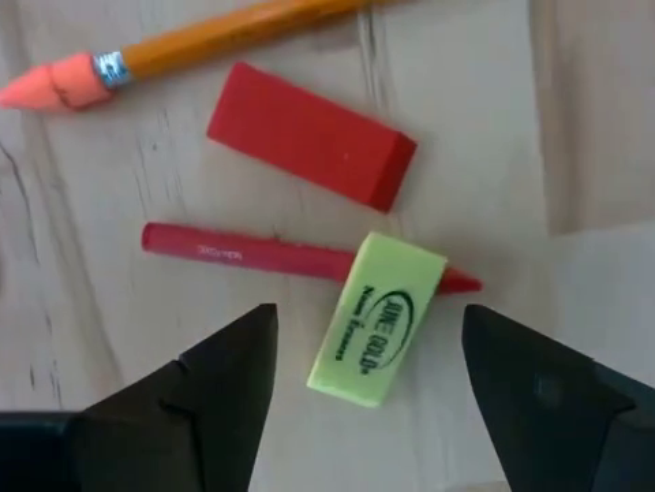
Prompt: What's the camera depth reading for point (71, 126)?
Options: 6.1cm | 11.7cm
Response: 11.7cm

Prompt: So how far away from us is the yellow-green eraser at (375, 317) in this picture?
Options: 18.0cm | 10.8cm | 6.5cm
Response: 10.8cm

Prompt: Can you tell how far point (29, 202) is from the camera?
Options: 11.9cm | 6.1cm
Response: 11.9cm

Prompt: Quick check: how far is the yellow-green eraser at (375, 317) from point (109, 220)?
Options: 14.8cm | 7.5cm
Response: 7.5cm

